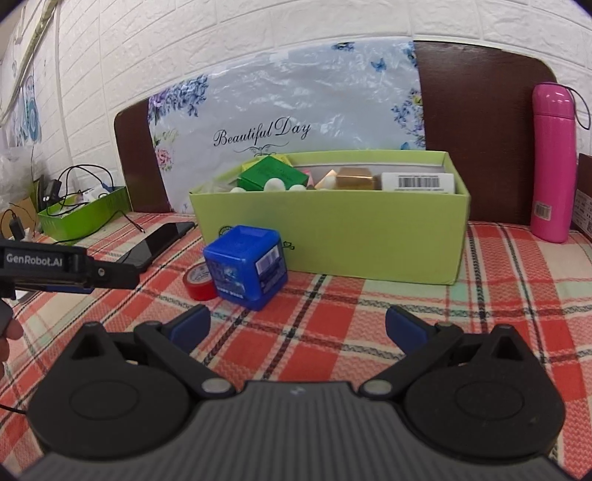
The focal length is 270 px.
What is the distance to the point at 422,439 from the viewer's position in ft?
0.126

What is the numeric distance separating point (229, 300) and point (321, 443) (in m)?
0.221

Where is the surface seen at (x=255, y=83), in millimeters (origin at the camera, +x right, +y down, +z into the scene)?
(-62, -232, 362)

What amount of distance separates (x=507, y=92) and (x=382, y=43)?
177mm

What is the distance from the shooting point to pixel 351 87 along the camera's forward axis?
12.57 inches

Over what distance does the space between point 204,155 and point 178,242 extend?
6.48 inches

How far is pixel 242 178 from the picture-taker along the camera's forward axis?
0.956 feet

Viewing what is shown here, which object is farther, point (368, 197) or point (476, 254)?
point (476, 254)

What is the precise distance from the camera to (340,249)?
24.8 cm

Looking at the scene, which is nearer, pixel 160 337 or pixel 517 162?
pixel 160 337

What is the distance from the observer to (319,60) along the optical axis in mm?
315

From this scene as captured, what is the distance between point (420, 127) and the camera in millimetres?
311

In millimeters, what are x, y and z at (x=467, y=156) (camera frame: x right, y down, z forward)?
(224, -109, 300)

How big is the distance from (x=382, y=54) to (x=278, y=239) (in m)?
0.271

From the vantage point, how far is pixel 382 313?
21.6 centimetres

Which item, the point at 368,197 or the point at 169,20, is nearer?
the point at 368,197

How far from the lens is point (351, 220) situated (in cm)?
22.8

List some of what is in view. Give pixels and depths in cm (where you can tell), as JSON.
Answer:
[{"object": "plaid-clothed table", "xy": [370, 333], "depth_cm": 19.9}, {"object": "pink flask", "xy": [553, 162]}, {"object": "full green box", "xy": [333, 236], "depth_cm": 24.3}, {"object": "white brick wall", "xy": [258, 33], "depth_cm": 34.1}]
